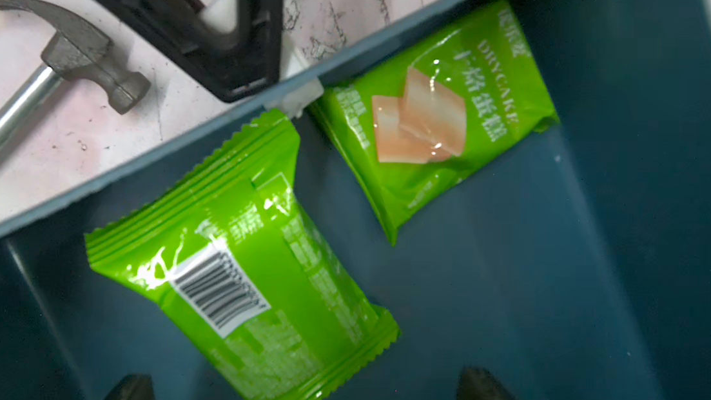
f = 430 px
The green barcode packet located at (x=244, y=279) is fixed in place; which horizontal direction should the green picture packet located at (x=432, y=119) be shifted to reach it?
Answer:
left
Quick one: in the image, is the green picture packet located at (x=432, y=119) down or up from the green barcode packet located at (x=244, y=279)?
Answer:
up
